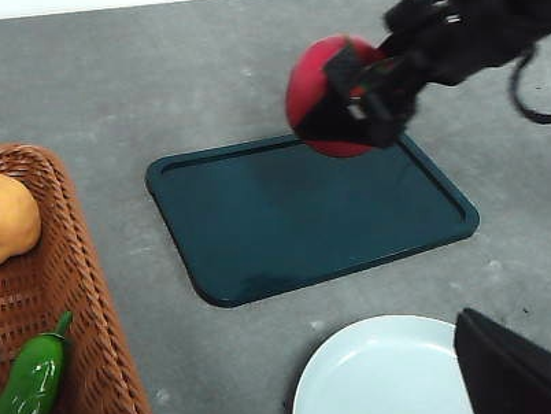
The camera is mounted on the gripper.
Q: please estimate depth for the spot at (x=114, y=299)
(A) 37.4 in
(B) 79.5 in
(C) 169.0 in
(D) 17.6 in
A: (D) 17.6 in
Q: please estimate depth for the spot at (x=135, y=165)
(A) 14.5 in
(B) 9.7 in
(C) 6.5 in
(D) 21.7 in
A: (D) 21.7 in
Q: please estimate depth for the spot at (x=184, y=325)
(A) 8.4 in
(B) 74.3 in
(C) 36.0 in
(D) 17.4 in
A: (D) 17.4 in
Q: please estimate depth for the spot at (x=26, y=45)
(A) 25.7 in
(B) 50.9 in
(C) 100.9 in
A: (A) 25.7 in
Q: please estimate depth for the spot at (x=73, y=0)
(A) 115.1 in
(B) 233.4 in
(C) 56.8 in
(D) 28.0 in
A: (D) 28.0 in
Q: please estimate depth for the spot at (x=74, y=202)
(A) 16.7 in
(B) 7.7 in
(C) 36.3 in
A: (A) 16.7 in
